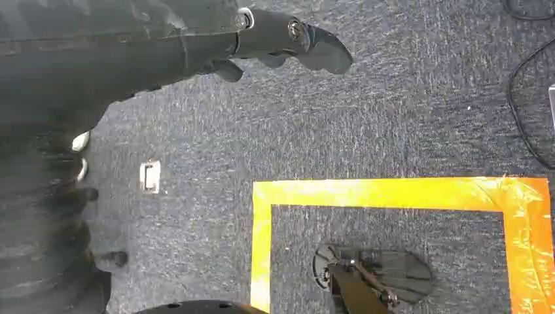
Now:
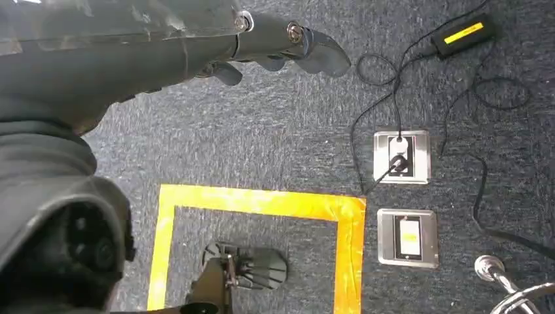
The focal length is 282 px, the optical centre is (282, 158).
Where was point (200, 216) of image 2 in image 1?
[303, 215]
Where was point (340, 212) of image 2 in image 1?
[504, 198]
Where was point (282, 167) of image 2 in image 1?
[406, 147]
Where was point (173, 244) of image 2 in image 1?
[274, 249]
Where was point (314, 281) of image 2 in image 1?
[475, 294]
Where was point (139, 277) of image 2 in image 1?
[239, 286]
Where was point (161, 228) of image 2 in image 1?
[259, 231]
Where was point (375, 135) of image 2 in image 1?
[551, 88]
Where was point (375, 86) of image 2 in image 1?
[542, 22]
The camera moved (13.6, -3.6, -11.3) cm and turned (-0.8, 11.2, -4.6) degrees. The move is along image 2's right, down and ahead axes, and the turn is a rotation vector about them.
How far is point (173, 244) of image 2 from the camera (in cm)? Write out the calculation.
Same point in image 1: (274, 249)
Lens distortion: small
Without the rotation = (274, 249) rotated by (0.8, -11.2, 4.6) degrees = (211, 244)
Disparity in x = 211 - 173 = 38 px
Pixels from centre = 211 - 282 = -71 px
Depth = (focal length * move right - pixels from centre * move ahead) / disparity = (282 * 13.6 - (-71) * (-11.3)) / 38 = (3835.2 - 802.3) / 38 = 3032.9 / 38 = 79.8 cm
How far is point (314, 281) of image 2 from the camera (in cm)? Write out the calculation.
Same point in image 1: (475, 294)
Lens distortion: small
Without the rotation = (475, 294) rotated by (0.8, -11.2, 4.6) degrees = (392, 287)
Disparity in x = 392 - 314 = 78 px
Pixels from centre = 392 - 282 = 110 px
Depth = (focal length * move right - pixels from centre * move ahead) / disparity = (282 * 13.6 - 110 * (-11.3)) / 78 = (3835.2 - (-1243)) / 78 = 5078.2 / 78 = 65.1 cm
